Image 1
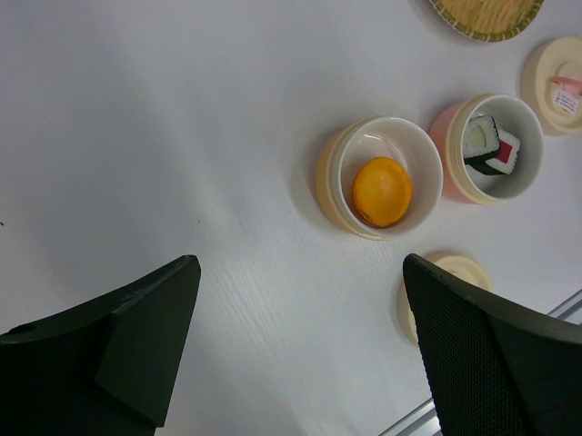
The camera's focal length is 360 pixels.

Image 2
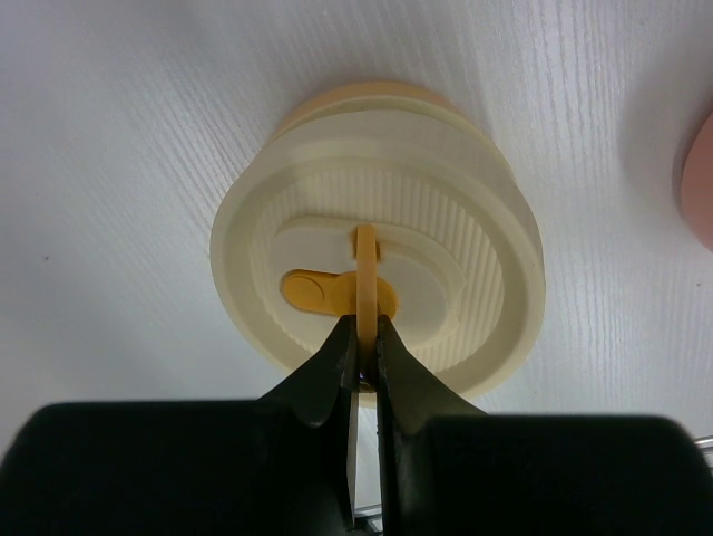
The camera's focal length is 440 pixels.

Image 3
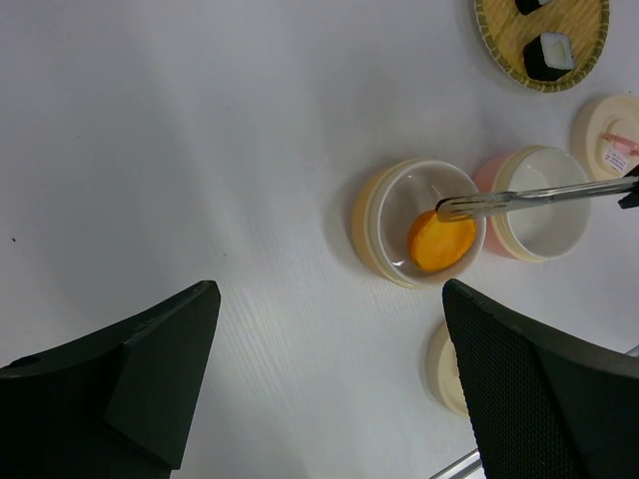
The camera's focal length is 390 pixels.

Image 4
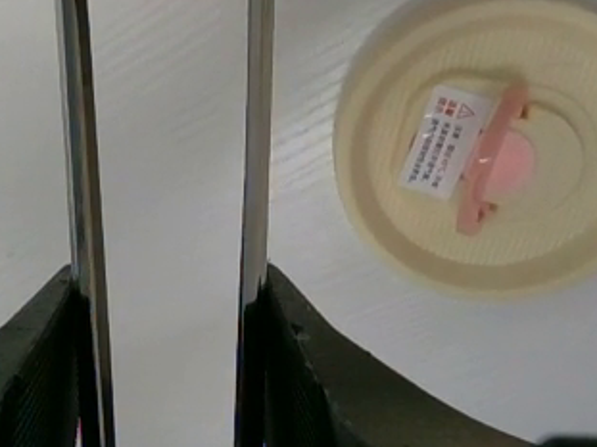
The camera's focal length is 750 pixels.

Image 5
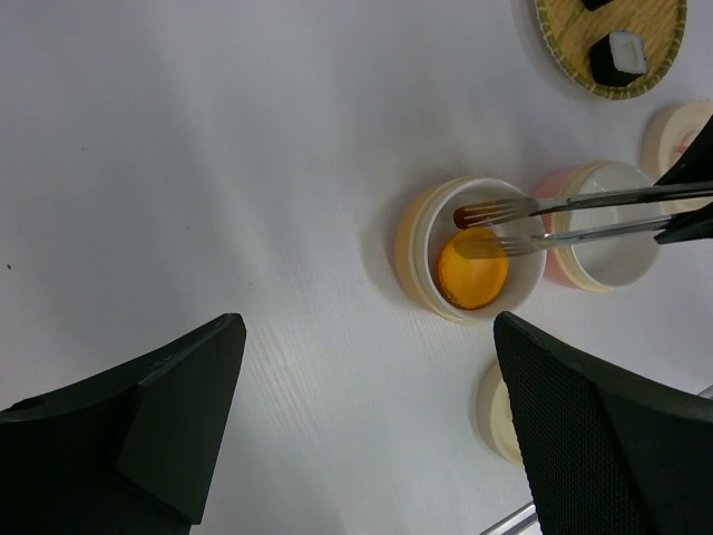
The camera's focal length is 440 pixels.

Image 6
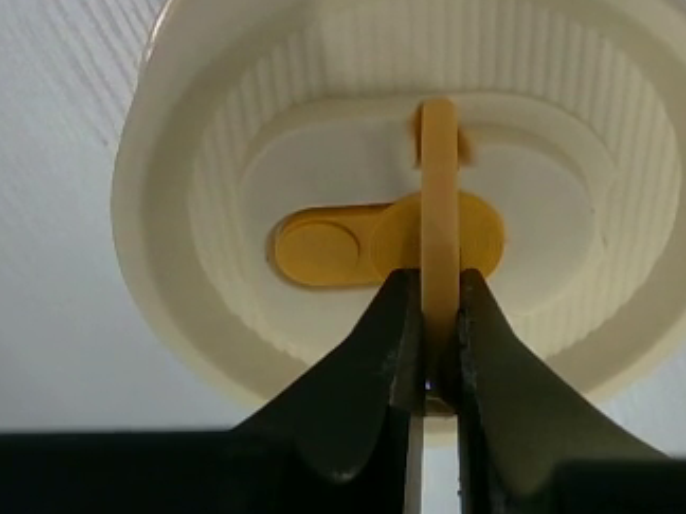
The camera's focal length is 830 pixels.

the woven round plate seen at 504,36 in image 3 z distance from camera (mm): 399
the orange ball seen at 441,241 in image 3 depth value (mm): 347
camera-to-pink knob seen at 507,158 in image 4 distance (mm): 277
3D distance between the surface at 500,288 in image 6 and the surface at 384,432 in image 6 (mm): 81
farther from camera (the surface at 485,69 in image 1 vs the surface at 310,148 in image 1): surface at 485,69 in image 1
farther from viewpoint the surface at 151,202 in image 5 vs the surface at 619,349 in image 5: surface at 619,349 in image 5
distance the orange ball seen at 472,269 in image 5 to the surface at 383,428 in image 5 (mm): 153
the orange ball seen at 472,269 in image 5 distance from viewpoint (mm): 343
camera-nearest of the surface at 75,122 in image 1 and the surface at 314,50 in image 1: surface at 75,122 in image 1
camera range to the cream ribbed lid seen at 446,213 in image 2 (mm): 134
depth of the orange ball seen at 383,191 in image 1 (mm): 335
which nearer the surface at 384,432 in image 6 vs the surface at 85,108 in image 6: surface at 384,432 in image 6
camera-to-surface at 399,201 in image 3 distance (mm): 367
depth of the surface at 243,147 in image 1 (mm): 331
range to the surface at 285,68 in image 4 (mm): 284
